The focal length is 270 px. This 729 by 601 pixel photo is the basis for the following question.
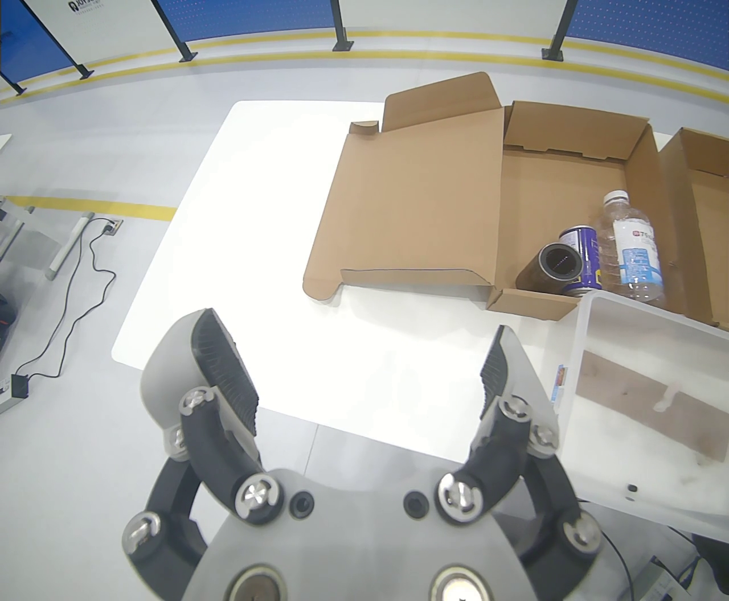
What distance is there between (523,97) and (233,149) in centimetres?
185.4

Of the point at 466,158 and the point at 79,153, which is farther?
the point at 79,153

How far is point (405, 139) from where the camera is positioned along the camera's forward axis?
45.9cm

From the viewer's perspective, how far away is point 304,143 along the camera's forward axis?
20.58 inches

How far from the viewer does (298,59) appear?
6.472ft

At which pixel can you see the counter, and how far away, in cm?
(272, 226), 47.2 cm

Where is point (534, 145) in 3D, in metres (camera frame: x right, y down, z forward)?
(0.288, -0.276, 0.430)

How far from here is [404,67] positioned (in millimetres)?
1771

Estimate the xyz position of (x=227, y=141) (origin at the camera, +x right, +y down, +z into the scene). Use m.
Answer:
(-0.279, -0.361, 0.559)

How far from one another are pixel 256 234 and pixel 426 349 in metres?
0.34

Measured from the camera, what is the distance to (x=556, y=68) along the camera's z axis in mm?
1594

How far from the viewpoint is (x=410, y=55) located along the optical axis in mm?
1805

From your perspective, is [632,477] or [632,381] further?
[632,381]

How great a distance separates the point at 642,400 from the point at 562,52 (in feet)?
8.18

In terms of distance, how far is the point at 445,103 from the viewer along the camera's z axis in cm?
42.4

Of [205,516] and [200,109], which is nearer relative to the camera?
[205,516]

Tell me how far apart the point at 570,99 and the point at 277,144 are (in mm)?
1952

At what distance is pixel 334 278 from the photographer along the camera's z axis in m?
0.41
